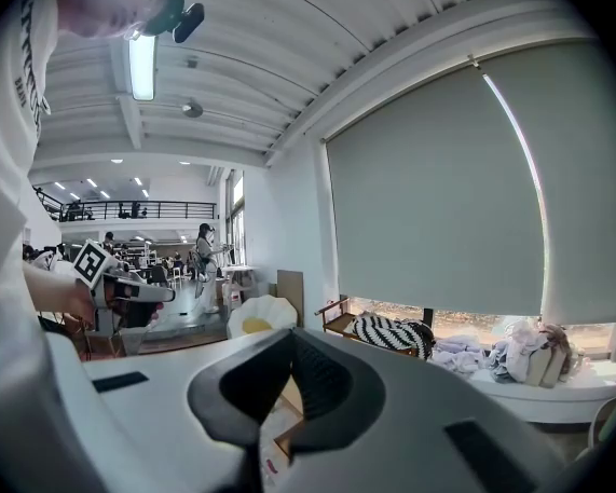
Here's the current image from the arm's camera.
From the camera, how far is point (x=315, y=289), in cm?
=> 174.0 centimeters
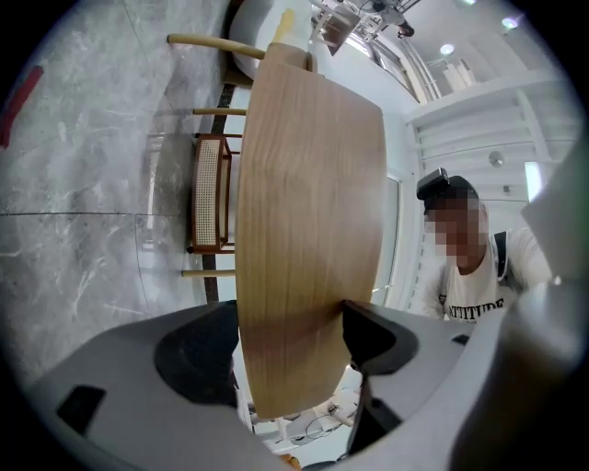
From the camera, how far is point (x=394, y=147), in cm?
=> 152.7 centimeters
